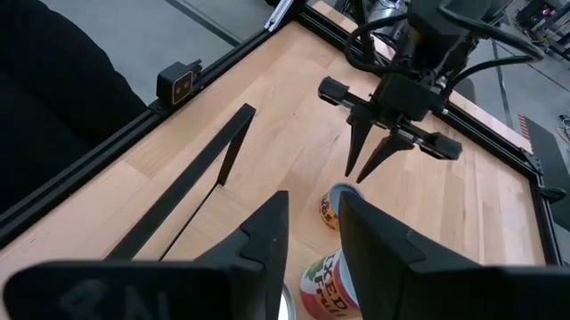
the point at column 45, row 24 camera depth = 21.7 in
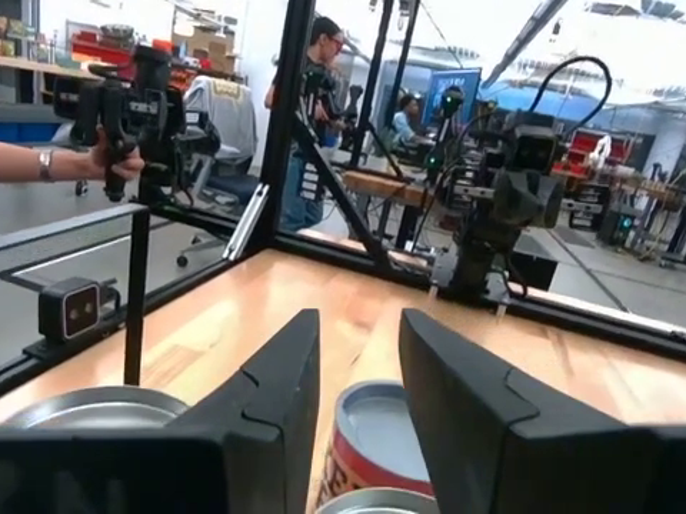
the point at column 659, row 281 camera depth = 185.7 in
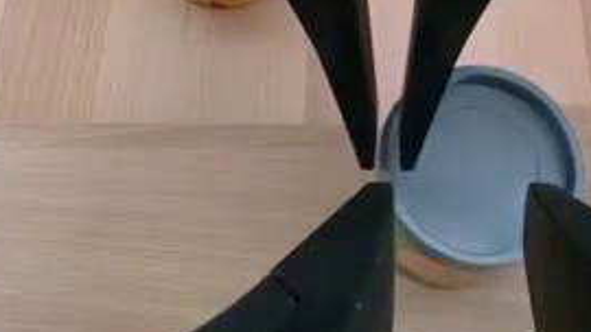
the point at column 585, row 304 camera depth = 3.0 in
